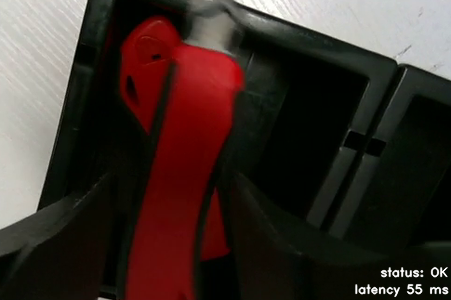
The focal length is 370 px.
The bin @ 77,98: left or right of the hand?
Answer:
left
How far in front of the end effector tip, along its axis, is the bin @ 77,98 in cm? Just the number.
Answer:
1.8
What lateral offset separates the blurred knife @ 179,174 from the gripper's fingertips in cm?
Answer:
right: 0.4
